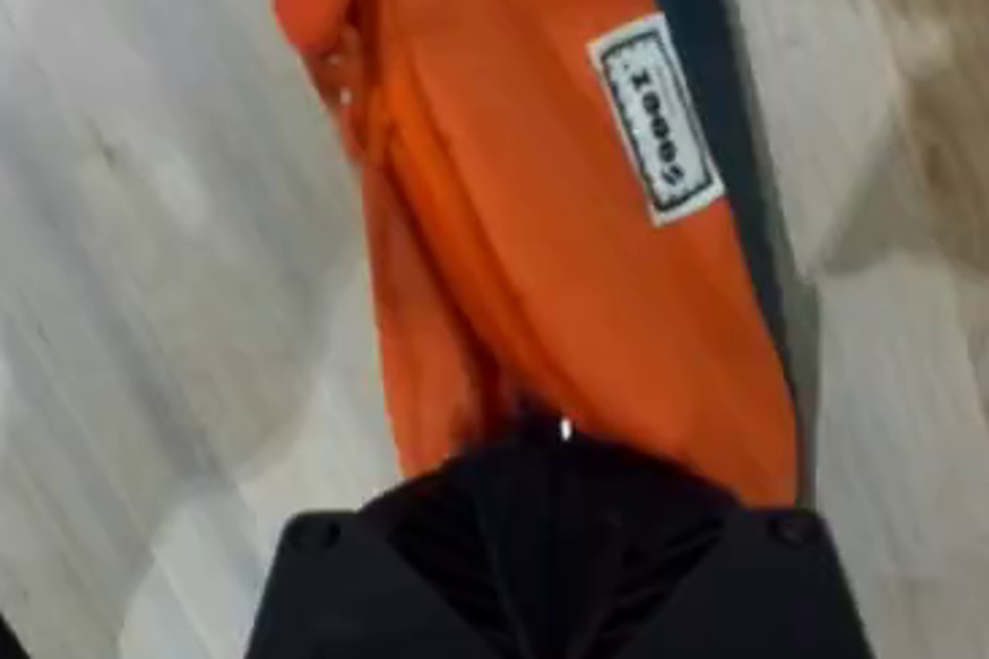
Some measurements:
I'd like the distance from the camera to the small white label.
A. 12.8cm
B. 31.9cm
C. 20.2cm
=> C
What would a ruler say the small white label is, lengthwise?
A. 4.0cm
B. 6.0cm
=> A
